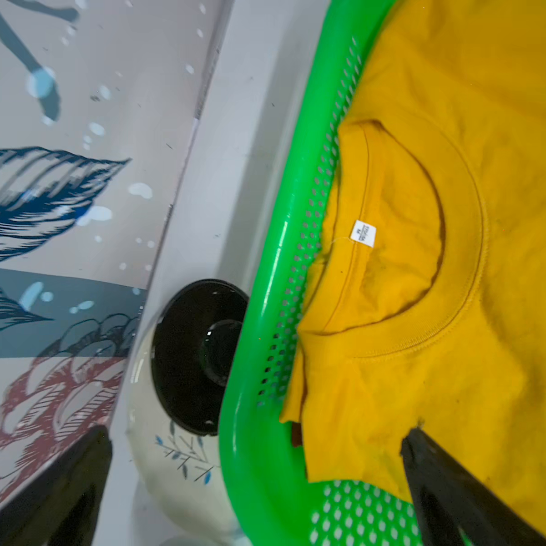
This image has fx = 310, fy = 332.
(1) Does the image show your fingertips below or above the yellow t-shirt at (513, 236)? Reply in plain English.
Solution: The fingertips appear below the yellow t-shirt at (513, 236) in the image.
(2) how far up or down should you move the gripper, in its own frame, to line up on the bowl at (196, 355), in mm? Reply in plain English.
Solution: The up/down offset of the bowl at (196, 355) from the tool axis, in the gripper frame, is 107 millimeters down.
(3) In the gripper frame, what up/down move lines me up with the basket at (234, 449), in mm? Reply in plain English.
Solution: The up/down move of the end effector in its own frame that lines it up with the basket at (234, 449) is 91 millimeters down.
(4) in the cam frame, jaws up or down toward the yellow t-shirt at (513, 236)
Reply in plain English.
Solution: Aiming the end effector at the yellow t-shirt at (513, 236) requires, in the camera image, a move up.
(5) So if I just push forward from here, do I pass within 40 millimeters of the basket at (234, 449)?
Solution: No
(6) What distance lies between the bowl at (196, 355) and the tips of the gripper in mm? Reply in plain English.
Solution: The gap between the jaw tips and the bowl at (196, 355) is about 198 millimeters.
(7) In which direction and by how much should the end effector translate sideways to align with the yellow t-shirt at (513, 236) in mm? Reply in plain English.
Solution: Relative to the jaws, the side-to-side position of the yellow t-shirt at (513, 236) is 151 millimeters right.
